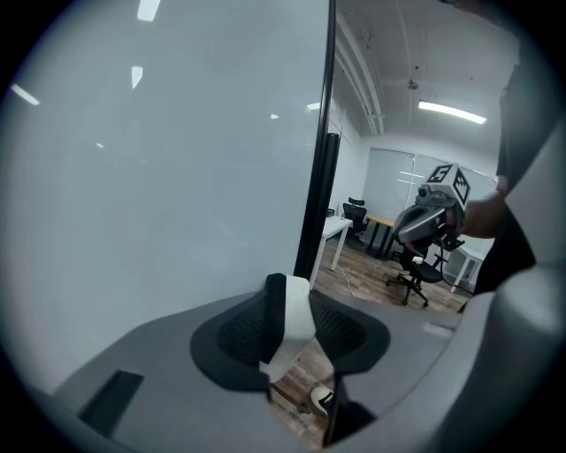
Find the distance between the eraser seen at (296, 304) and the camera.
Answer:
3.7 in, roughly.
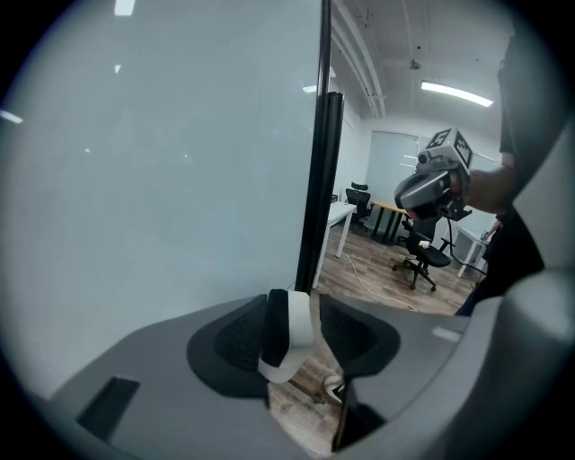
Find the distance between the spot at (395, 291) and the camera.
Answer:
51.5 in, roughly.
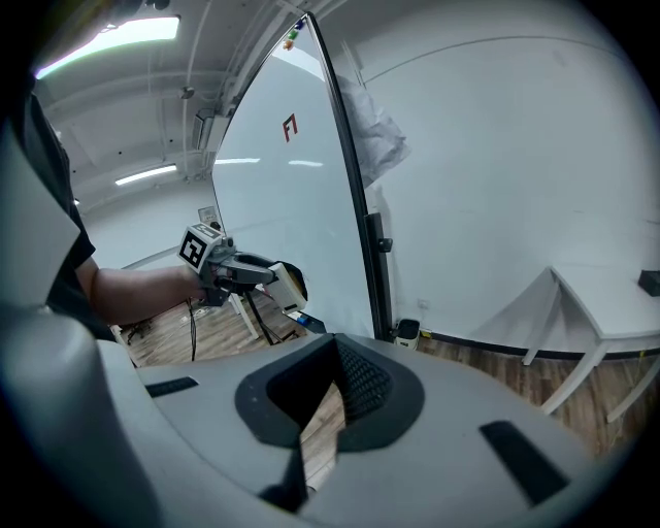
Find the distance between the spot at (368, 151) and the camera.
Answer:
9.6 in, roughly.
